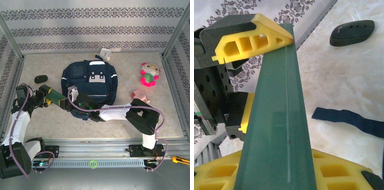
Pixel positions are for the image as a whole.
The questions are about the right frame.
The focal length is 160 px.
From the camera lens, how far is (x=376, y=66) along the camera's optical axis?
28.6 centimetres

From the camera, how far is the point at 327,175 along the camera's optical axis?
2.78 inches

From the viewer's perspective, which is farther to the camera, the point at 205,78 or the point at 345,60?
the point at 345,60

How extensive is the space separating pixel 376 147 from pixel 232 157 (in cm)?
20.2

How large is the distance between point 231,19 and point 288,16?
1.521ft

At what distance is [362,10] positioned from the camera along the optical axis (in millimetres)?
412

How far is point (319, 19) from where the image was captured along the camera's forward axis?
0.59m

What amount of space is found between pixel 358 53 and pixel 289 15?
0.986 feet

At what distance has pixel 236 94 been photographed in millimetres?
178

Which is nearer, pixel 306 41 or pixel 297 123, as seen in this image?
pixel 297 123

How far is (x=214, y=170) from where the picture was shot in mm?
67

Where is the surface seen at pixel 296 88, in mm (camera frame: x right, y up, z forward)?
(4, 4, 87)

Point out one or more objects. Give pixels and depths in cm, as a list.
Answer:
- dark strap [351, 120]: 24.1 cm

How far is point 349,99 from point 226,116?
21.1 centimetres

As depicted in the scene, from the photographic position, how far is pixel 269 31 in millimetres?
113

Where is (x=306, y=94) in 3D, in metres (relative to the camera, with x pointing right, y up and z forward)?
(0.039, 0.001, 0.356)

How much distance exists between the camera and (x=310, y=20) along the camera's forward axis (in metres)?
0.57

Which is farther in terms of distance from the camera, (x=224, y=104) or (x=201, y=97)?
(x=224, y=104)
